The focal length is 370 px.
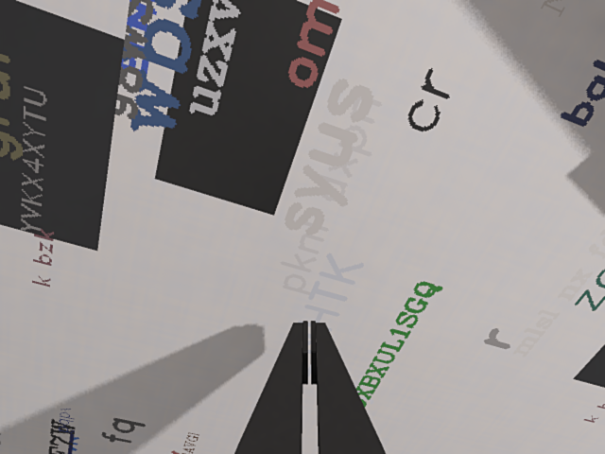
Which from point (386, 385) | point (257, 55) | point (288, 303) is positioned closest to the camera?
point (257, 55)

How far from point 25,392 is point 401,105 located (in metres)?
0.212

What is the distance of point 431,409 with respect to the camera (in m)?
0.189

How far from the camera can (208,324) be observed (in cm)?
16.3

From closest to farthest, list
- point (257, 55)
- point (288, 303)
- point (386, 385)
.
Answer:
point (257, 55), point (288, 303), point (386, 385)

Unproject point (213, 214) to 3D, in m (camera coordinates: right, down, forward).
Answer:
(-0.033, -0.005, 0.140)

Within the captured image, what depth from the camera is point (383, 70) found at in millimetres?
119

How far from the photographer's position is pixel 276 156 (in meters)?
0.130

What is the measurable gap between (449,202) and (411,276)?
0.034 m

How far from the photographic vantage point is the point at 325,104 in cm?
12.3

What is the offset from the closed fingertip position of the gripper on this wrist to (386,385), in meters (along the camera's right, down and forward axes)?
(0.038, 0.035, 0.039)

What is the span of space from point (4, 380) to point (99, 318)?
0.064 metres

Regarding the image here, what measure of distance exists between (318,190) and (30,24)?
0.335 ft

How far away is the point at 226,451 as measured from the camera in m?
0.201

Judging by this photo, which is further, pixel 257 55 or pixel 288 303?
pixel 288 303

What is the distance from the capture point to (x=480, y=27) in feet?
0.374

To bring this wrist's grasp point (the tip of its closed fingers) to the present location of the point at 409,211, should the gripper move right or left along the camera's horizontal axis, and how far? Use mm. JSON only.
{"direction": "right", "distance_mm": 38}

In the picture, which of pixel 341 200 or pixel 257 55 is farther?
pixel 341 200

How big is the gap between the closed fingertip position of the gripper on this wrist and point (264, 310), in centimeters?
2.6

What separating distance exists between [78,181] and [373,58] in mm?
110

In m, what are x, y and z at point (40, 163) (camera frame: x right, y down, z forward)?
(-0.091, -0.022, 0.130)

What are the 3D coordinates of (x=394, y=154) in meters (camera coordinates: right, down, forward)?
(0.032, -0.025, 0.131)

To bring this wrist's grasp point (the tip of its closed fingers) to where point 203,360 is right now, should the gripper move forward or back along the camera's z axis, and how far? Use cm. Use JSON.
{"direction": "forward", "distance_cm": 2.9}

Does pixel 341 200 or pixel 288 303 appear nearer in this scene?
pixel 341 200

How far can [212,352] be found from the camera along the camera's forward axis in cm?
17.0

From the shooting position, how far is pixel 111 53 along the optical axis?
0.378 ft

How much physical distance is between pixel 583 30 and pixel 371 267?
0.338ft
